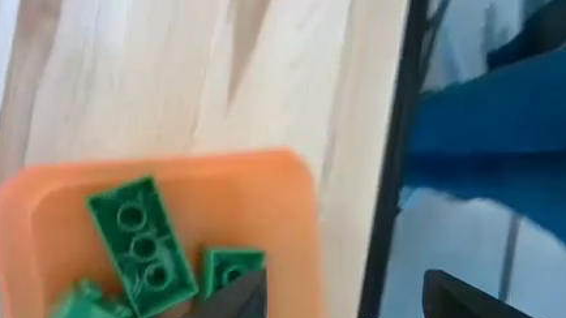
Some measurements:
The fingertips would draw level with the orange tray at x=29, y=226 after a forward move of 0.087 m.
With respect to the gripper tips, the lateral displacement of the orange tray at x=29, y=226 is 0.145 m left.
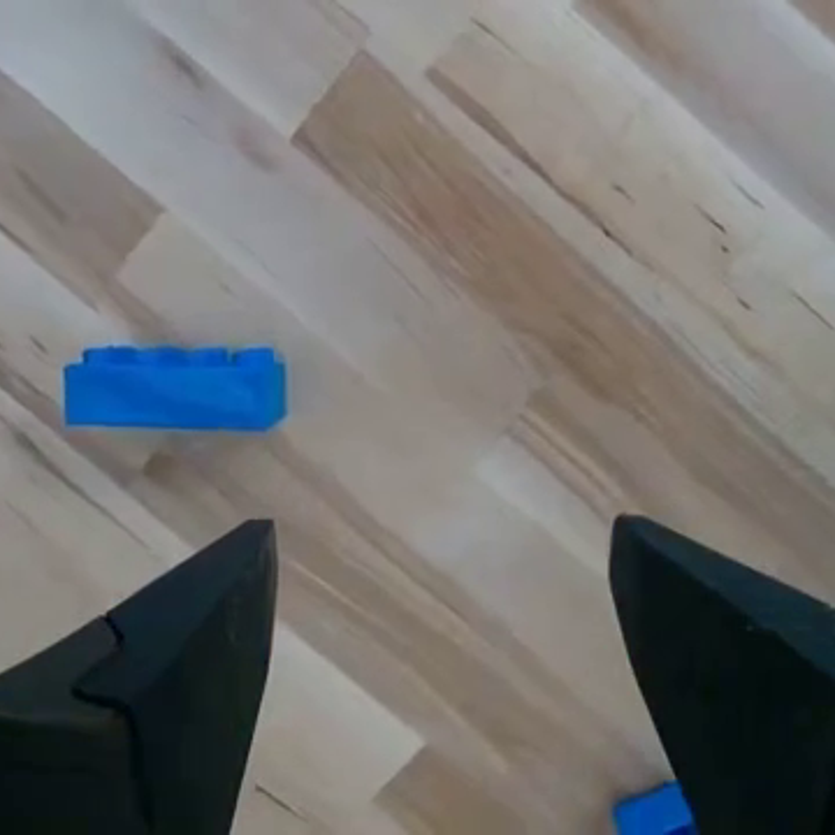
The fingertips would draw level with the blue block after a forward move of 0.129 m.
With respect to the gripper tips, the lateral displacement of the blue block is 0.076 m left.
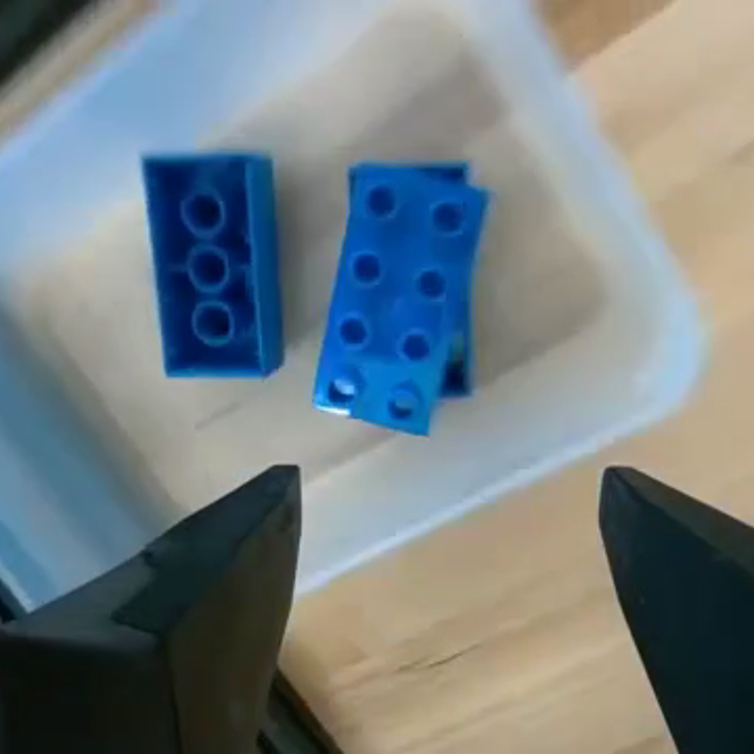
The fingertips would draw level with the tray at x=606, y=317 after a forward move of 0.105 m.
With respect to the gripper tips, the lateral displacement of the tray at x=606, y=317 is 0.052 m right.
